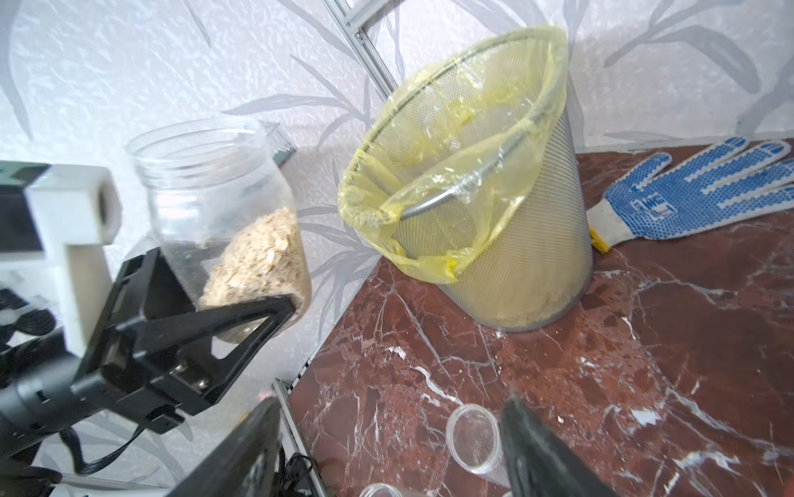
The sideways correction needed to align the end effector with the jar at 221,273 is 4 inches to the left.
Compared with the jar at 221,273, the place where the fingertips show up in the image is lower.
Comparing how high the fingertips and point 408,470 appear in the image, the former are higher.
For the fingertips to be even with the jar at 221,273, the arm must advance 3 inches.
